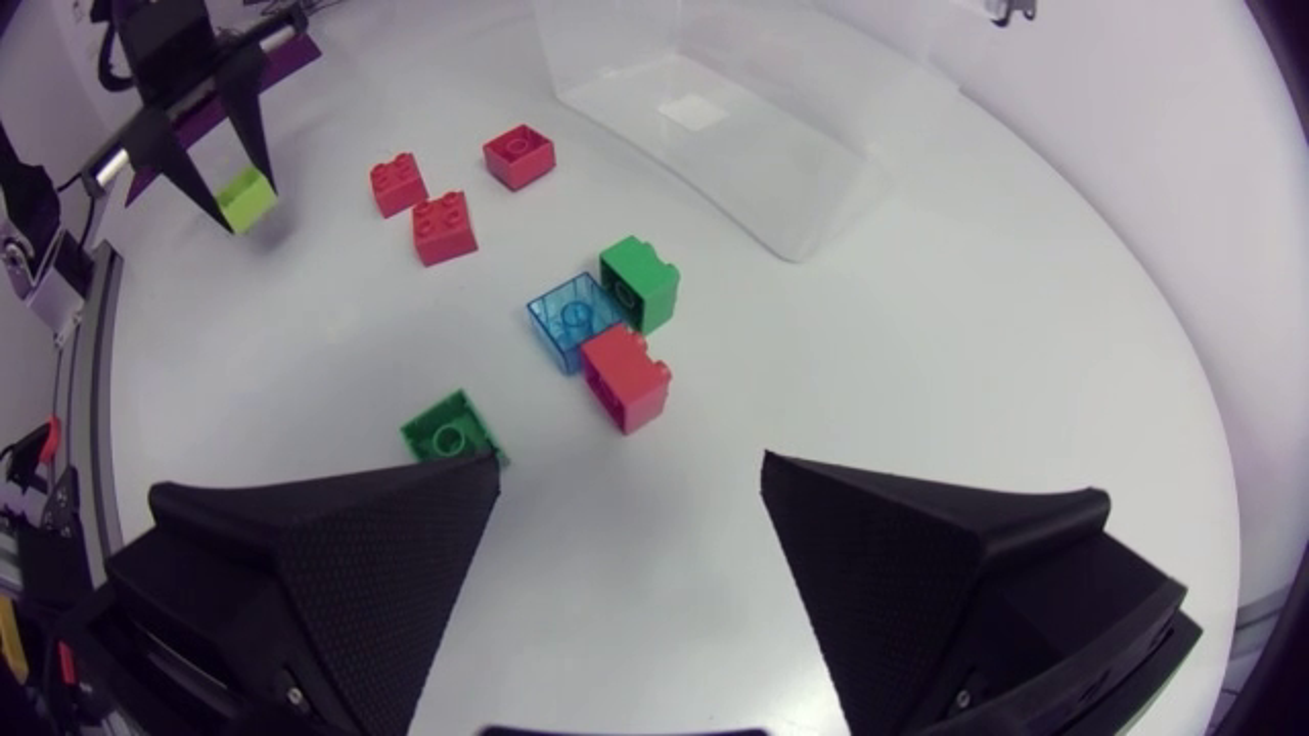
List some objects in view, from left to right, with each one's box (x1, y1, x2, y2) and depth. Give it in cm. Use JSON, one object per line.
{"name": "red toy brick", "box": [370, 153, 427, 219], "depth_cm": 24.1}
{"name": "green toy brick", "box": [401, 390, 509, 468], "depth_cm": 16.8}
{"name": "red toy brick", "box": [413, 192, 477, 266], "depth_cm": 22.0}
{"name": "red toy brick", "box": [483, 125, 556, 190], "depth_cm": 25.0}
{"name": "blue transparent toy brick", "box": [528, 274, 624, 374], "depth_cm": 19.6}
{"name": "red toy brick", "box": [581, 325, 671, 435], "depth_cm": 16.8}
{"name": "green toy brick", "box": [599, 237, 679, 335], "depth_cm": 19.1}

